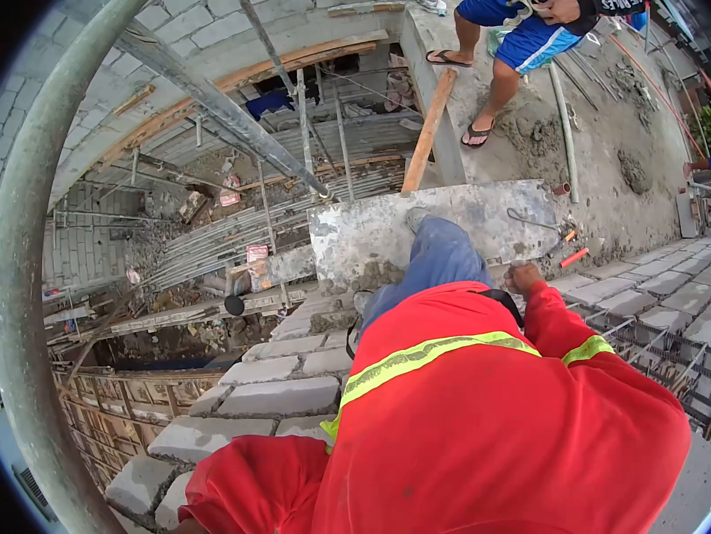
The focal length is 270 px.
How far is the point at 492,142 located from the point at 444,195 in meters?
0.486

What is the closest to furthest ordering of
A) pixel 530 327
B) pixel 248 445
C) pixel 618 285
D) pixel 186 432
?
pixel 248 445
pixel 530 327
pixel 186 432
pixel 618 285

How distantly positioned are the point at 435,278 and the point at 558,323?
259mm

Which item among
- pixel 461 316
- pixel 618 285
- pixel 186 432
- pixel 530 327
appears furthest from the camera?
pixel 618 285

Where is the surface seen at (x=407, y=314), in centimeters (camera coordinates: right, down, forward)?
(7.8, 7.1, 40.2)

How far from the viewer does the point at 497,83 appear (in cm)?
71.8

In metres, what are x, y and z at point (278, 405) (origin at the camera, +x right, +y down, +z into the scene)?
(-0.233, 0.402, 0.703)

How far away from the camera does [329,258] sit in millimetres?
1213

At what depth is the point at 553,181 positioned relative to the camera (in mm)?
1157

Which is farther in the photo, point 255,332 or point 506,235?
point 255,332

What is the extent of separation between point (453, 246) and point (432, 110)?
957 millimetres

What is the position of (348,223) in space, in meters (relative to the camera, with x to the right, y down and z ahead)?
(-0.030, -0.191, 1.199)

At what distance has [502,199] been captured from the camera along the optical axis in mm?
1156

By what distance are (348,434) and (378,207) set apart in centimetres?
105.4

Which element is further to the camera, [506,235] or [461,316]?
[506,235]

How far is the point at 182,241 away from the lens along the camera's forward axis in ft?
14.525

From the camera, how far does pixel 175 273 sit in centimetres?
430.5

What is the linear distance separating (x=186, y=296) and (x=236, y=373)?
14.354 ft

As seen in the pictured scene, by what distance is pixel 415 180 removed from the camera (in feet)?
3.956

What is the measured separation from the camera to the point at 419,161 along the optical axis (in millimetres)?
1182

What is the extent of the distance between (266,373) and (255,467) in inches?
31.15

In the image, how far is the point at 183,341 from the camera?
4817mm
